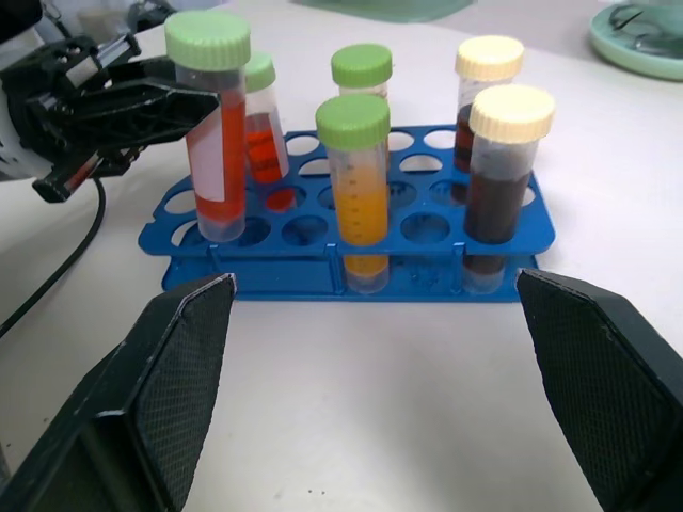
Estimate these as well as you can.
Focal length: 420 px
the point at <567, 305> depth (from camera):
8.0 cm.
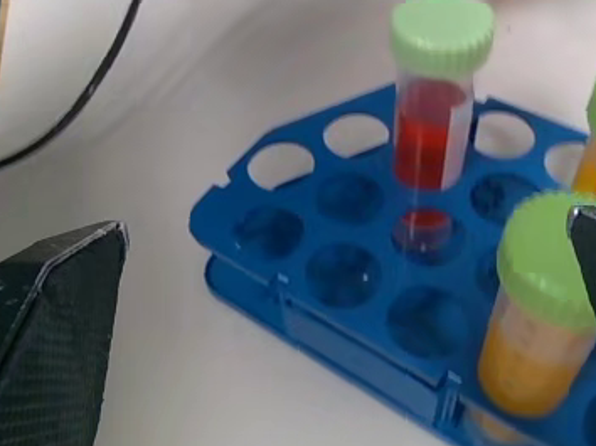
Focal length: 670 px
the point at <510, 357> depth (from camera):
19.2 cm.
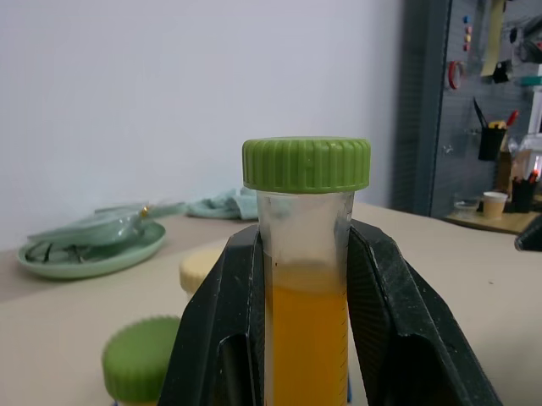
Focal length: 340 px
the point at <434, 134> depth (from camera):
98.7 cm.
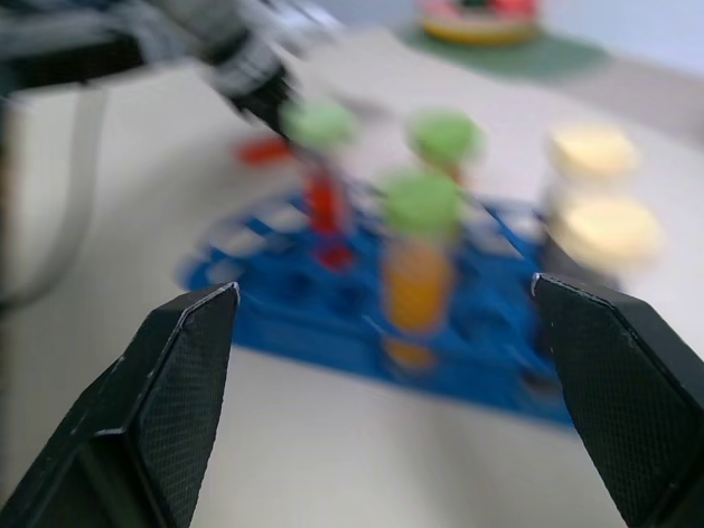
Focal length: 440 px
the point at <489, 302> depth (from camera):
22.8 cm.
